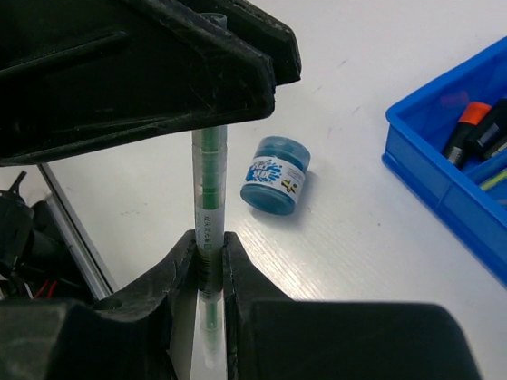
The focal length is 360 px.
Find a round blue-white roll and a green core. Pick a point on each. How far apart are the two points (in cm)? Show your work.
Round blue-white roll: at (276, 174), depth ≈ 38.0 cm
Green core: at (210, 179), depth ≈ 11.0 cm
Offset across the image ≈ 6.1 cm
Depth offset = 38.0 − 11.0 = 27.0 cm
Total distance = √(offset across the image² + depth offset²) = √(6.1² + 27.0²) = 27.7 cm
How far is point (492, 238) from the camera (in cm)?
31.3
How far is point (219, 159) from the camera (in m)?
0.108
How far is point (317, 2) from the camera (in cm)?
57.8
